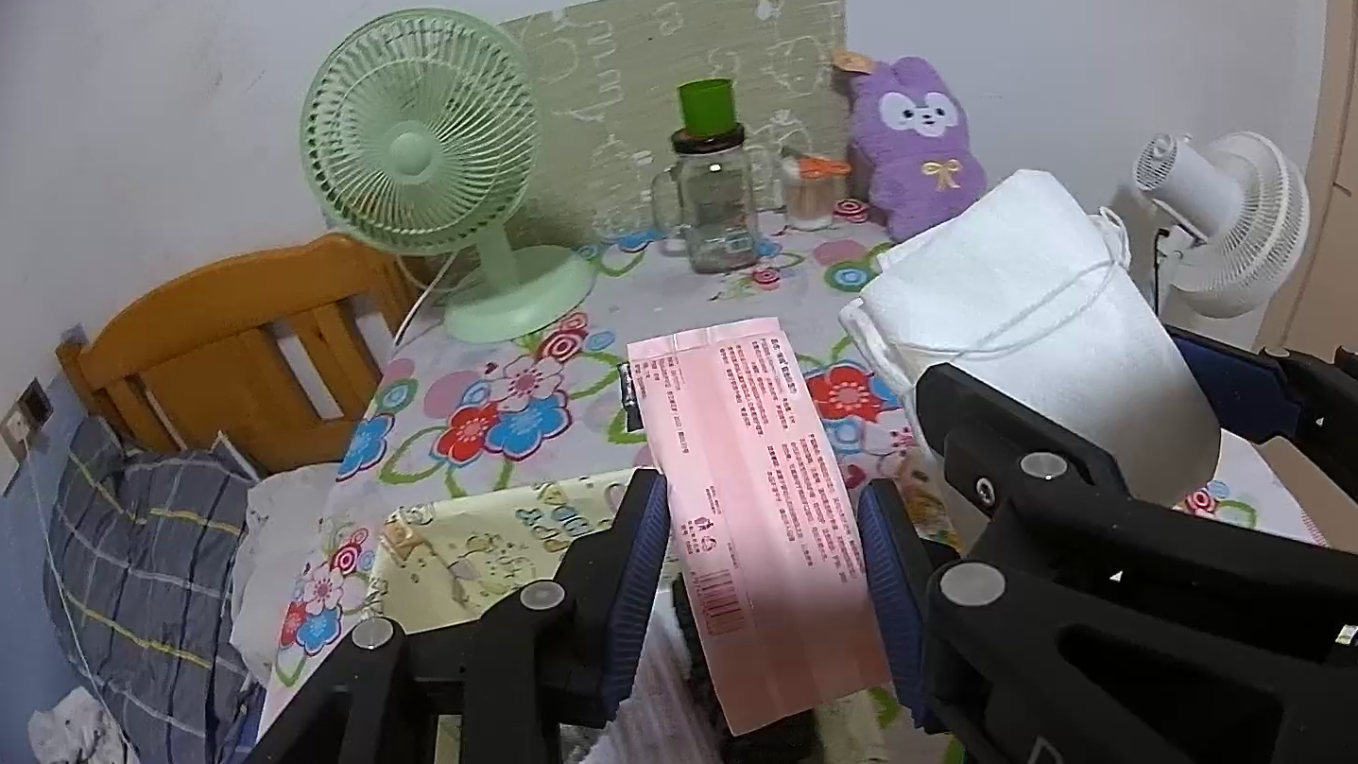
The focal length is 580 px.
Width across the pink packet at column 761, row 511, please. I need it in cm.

3.7 centimeters

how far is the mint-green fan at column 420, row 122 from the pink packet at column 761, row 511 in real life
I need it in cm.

40.8 centimeters

